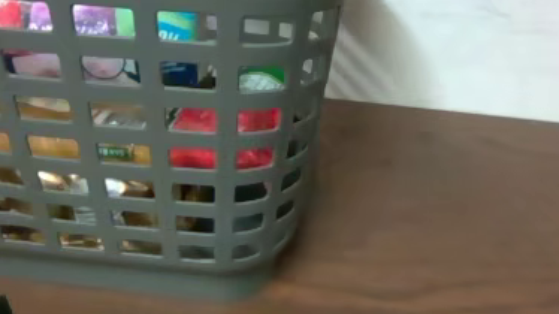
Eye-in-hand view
Question: So how far away from us is the surface at x=281, y=274 in this picture? Tell me briefly.
Answer: Approximately 34.9 cm.

Question: So how far away from us is the surface at x=428, y=244 in this picture? Tell me briefly.
Answer: Approximately 38.5 cm.

Question: So how far away from us is the surface at x=47, y=57 in this picture? Tell me briefly.
Answer: Approximately 24.2 cm.

Question: So how far away from us is the surface at x=251, y=250 in this picture? Tell me briefly.
Answer: Approximately 30.5 cm.

Question: So how far away from us is the surface at x=314, y=48 in this picture? Tell me briefly.
Answer: Approximately 22.7 cm.

Question: So how far away from us is the surface at x=363, y=168 in this picture? Tell me briefly.
Answer: Approximately 48.2 cm.

Question: What depth would a depth sensor at the camera report for the surface at x=175, y=293? Answer in a sentence.
Answer: It's 32.5 cm away.

Question: Taking depth into account, what's the distance between the surface at x=47, y=57 and the surface at x=314, y=48? Tell me briefly.
Answer: About 13.2 cm.

